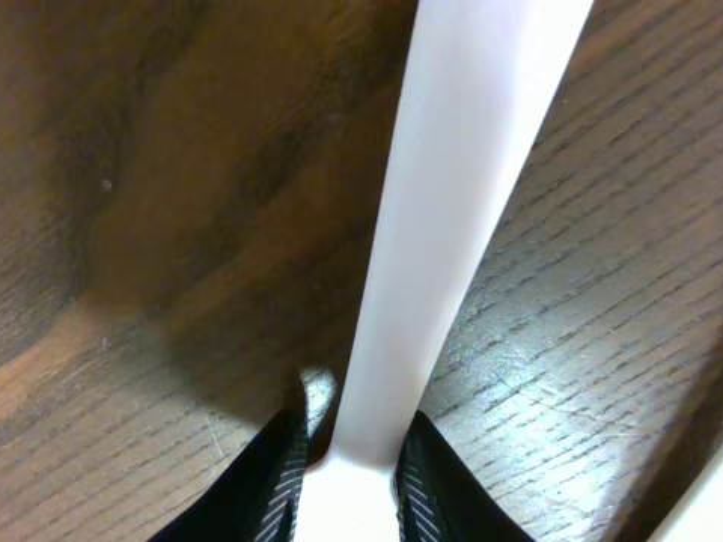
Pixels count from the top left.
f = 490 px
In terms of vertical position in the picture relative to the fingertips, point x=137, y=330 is further up.
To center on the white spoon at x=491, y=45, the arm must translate right.
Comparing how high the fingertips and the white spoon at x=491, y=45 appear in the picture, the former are lower.
